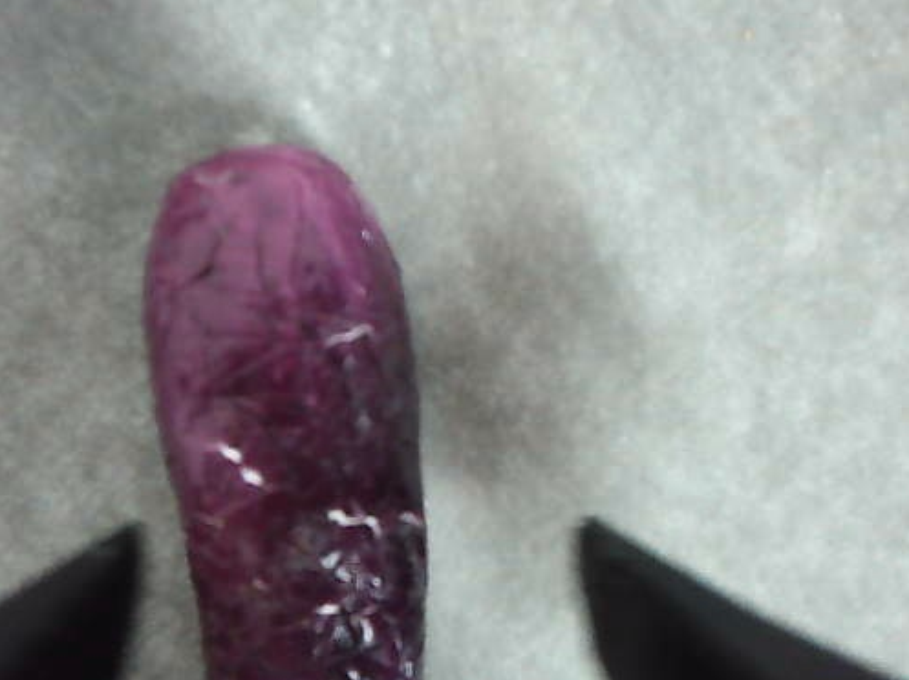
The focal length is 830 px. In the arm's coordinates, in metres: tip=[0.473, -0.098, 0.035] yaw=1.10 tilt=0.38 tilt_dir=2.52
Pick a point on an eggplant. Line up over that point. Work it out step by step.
Eggplant: at (293, 545)
Going straight down, the gripper lands at: (359, 547)
Offset right in the picture ≈ -0.009 m
Offset up in the picture ≈ 0.005 m
Picture right, in the arm's axes = (cos(yaw), sin(yaw)) = (cos(1.10), sin(1.10)) = (0.454, 0.891)
Picture up, in the arm's axes = (-sin(yaw), cos(yaw)) = (-0.891, 0.454)
Move = offset right × picture right + offset up × picture up = -0.009 × (0.454, 0.891) + 0.005 × (-0.891, 0.454) = (-0.009, -0.006) m
Target = tip + move = (0.473, -0.098) + (-0.009, -0.006) = (0.464, -0.104) m
Length of the move = √((-0.009)² + (-0.006)²) = 0.011 m
Lined up to begin with (within 0.02 m)? 0.011 < 0.02, so yes
